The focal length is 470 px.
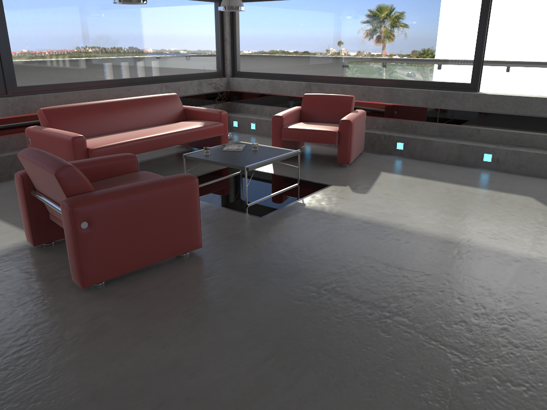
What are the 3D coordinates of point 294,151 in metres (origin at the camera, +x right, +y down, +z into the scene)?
(0.24, -0.63, 5.60)

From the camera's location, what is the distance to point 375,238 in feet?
13.9

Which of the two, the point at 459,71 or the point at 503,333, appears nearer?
the point at 503,333

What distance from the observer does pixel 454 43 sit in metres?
6.93

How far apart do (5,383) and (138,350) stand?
2.22 feet

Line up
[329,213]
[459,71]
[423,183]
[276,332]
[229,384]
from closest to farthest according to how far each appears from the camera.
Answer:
[229,384] → [276,332] → [329,213] → [423,183] → [459,71]

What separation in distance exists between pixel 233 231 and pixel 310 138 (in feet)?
8.58

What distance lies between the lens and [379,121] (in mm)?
7748

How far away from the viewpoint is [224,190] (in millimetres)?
5584

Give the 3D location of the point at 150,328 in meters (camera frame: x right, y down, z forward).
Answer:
(-0.76, 0.76, 2.93)

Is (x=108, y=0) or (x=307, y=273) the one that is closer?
(x=307, y=273)

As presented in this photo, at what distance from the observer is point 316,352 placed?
2.71m

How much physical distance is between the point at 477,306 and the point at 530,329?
0.34 metres

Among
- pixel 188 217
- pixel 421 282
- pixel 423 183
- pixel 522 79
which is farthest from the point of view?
pixel 522 79

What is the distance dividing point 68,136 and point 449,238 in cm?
415

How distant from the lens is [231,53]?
932 centimetres

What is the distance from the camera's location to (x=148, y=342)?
9.15 feet

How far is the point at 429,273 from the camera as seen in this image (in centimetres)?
362

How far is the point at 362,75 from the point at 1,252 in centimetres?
603

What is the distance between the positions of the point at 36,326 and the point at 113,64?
216 inches

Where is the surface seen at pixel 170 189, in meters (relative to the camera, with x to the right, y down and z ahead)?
(-0.78, -0.12, 3.58)

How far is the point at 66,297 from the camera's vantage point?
3.28 m

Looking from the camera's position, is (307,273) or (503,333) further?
(307,273)
